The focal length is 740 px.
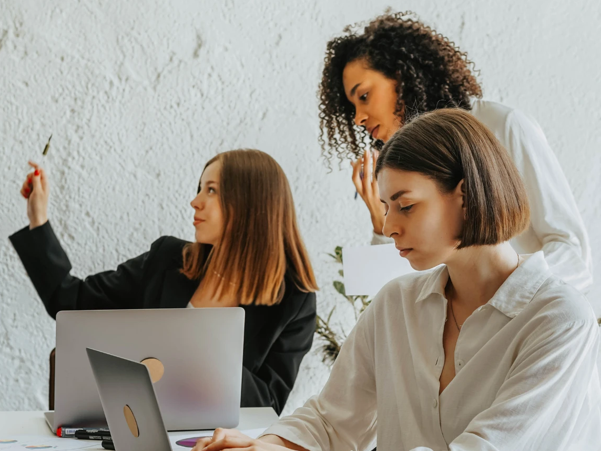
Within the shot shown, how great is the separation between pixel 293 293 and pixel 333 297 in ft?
1.97

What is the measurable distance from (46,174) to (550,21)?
6.00 feet

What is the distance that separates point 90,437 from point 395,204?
67cm

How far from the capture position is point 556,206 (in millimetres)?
1603

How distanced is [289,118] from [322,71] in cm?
21

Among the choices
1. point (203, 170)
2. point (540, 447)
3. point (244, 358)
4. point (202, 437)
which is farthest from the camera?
point (203, 170)

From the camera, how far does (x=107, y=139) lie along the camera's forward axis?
2.41 m

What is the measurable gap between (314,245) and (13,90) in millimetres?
1133

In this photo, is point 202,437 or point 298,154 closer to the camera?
point 202,437

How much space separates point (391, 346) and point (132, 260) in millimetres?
1248

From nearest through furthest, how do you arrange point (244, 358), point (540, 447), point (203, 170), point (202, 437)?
1. point (540, 447)
2. point (202, 437)
3. point (244, 358)
4. point (203, 170)

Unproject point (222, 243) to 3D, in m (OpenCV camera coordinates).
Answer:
(-0.22, 0.05, 2.03)

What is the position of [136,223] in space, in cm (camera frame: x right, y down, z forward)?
(-55, -1, 244)

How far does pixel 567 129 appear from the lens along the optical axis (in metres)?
2.71

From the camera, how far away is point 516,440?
943 millimetres

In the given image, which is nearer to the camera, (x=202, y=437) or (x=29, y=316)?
(x=202, y=437)

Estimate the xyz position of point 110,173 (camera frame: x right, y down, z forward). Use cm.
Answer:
(-63, -17, 241)

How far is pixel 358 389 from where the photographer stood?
124 cm

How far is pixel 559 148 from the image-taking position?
271 cm

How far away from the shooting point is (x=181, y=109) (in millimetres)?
2464

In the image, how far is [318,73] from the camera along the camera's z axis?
8.46 ft

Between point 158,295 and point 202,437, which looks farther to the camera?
point 158,295

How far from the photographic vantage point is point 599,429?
106 cm
